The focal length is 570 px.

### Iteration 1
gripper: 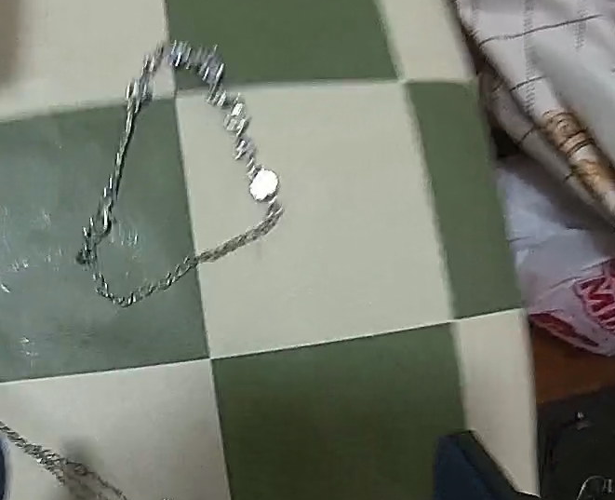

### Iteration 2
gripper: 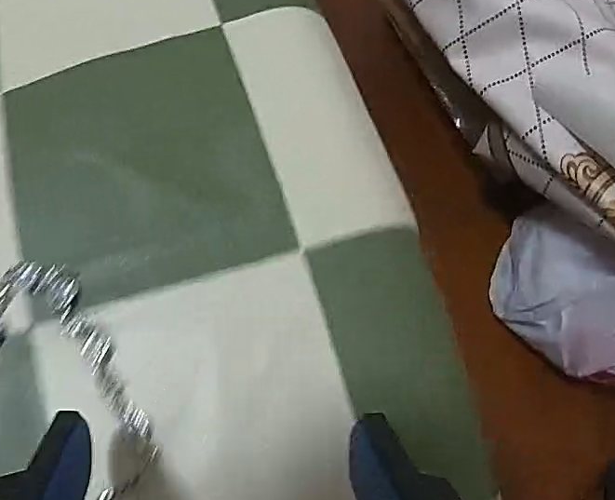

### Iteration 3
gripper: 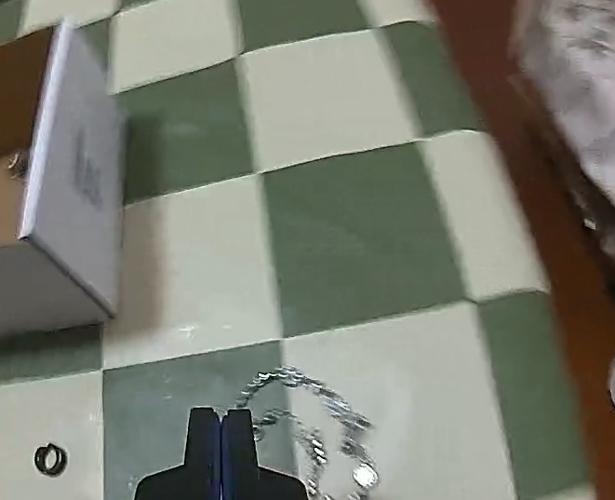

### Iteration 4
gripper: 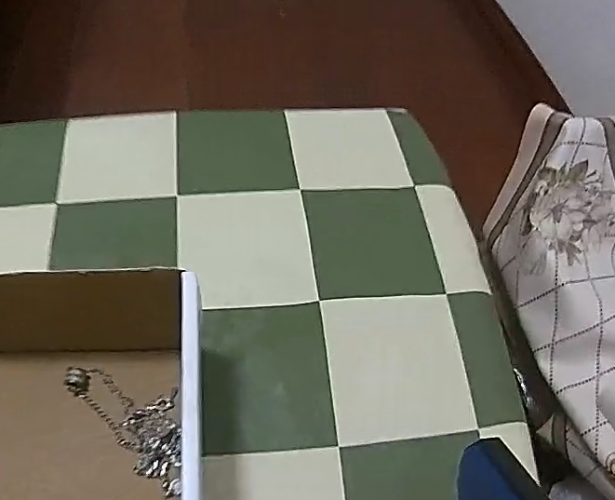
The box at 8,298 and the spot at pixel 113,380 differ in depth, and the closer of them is the box at 8,298.
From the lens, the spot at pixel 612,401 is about 55.1 centimeters away.
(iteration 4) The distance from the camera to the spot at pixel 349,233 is 34.1 centimeters.
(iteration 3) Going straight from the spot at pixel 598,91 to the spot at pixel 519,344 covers 43.7 centimeters.
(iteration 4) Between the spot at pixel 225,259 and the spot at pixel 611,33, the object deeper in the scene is the spot at pixel 611,33.
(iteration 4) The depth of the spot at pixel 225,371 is 28.2 centimeters.
